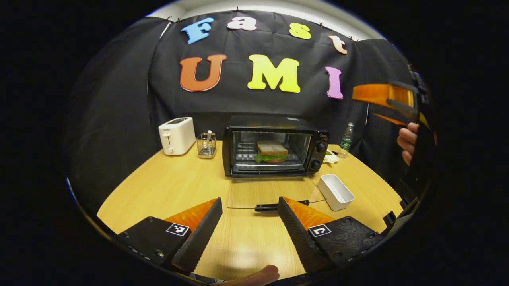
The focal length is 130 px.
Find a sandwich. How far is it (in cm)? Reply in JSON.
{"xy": [272, 153], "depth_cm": 45.7}
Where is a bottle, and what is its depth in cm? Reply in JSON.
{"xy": [347, 137], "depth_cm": 52.8}
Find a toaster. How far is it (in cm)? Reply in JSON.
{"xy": [177, 136], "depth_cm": 49.5}
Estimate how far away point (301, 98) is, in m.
0.736
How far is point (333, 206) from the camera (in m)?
0.274
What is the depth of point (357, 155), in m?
0.920
